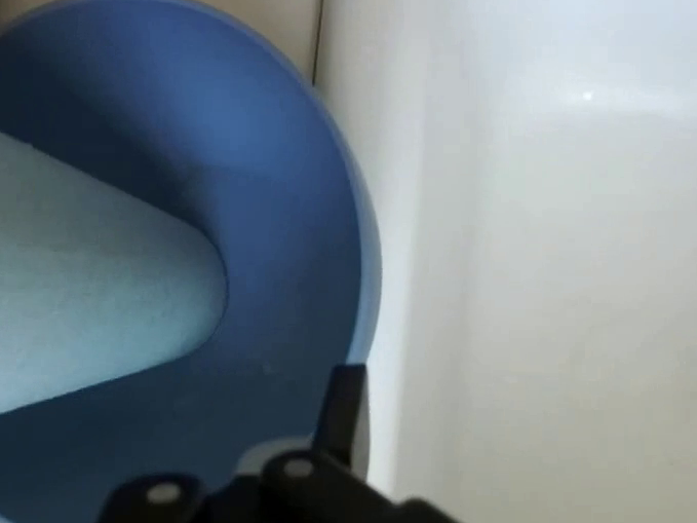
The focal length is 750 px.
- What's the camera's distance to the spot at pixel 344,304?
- Estimated at 10.9 inches.
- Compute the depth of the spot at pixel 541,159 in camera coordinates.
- Somewhere near 18.6 inches.
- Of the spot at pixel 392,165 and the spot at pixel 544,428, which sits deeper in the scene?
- The spot at pixel 544,428 is the more distant one.
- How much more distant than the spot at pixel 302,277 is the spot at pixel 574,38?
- My estimate is 6.6 inches.
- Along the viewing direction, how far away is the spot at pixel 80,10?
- 9.9 inches or so.
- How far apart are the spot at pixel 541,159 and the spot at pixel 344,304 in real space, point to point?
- Roughly 9.7 inches in a straight line.
